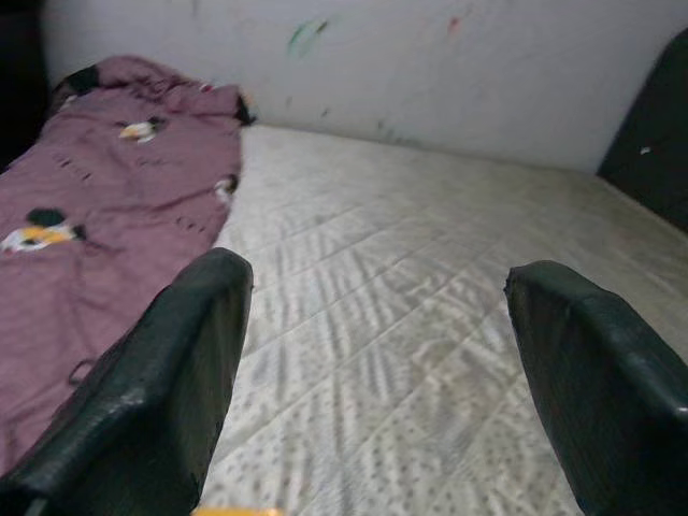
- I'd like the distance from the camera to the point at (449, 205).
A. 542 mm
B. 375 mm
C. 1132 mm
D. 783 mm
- C
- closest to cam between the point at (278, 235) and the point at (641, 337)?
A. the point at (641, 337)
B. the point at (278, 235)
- A
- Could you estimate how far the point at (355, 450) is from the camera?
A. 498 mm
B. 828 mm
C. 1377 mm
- A
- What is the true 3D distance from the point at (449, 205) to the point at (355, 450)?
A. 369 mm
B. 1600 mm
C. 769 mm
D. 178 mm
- C
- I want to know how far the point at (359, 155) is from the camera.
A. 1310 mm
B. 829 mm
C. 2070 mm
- A
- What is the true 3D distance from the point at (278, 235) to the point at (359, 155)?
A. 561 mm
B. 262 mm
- A
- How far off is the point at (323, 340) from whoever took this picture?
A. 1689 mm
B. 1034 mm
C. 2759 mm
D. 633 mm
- D
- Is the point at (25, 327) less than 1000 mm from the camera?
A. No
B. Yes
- B
